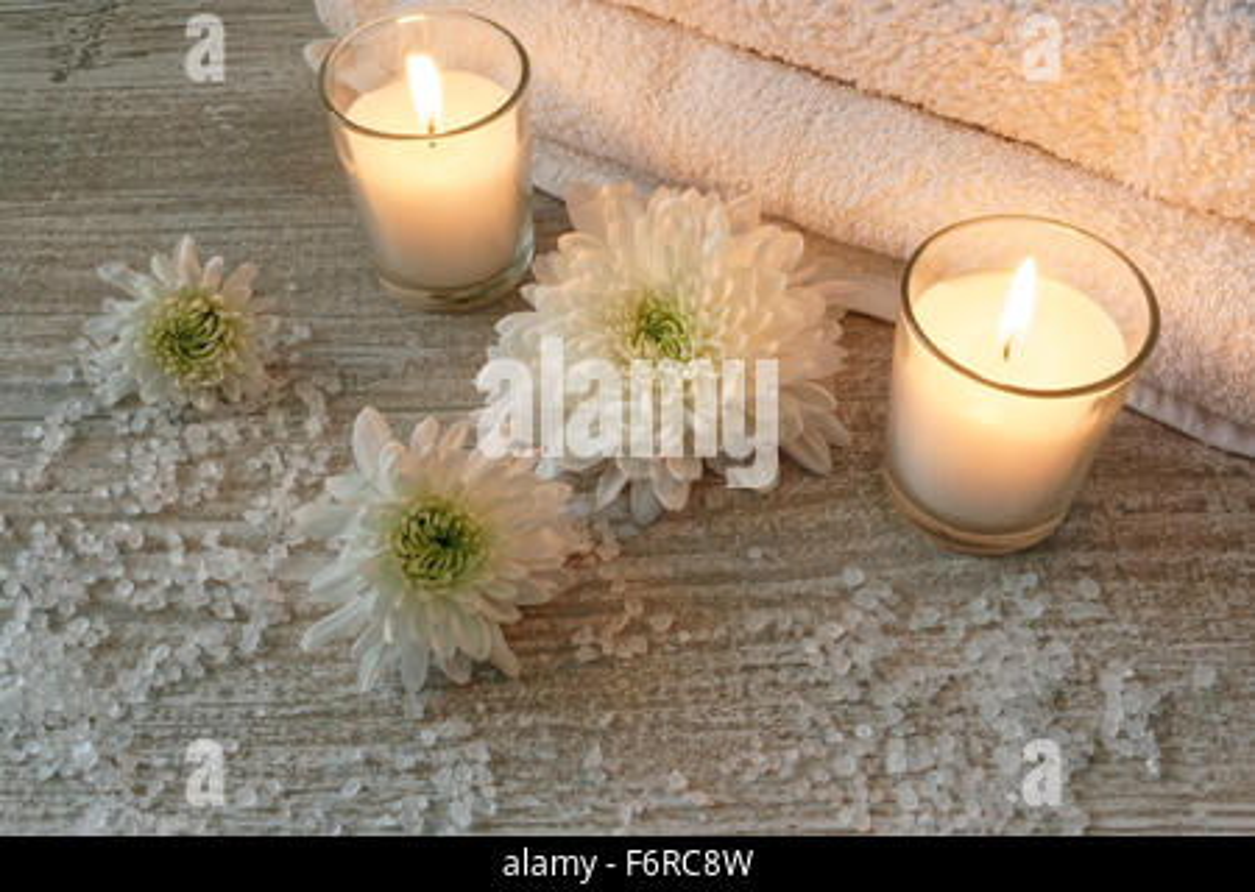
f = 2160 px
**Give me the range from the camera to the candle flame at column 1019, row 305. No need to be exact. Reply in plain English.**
Maybe 443 mm.

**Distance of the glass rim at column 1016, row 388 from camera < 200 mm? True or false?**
false

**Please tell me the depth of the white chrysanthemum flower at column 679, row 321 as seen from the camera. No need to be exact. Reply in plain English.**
The camera is 462 mm from the white chrysanthemum flower at column 679, row 321.

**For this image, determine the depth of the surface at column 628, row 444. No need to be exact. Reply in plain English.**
Approximately 465 mm.

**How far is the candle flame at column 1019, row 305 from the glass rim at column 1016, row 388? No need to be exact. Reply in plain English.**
Roughly 28 mm in a straight line.

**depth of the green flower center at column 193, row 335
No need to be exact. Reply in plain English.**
The depth is 490 mm.

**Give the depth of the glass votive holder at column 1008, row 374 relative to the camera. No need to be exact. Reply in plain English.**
The depth is 450 mm.

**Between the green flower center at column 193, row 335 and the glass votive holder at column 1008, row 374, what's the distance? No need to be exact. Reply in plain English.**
It's about 182 mm.

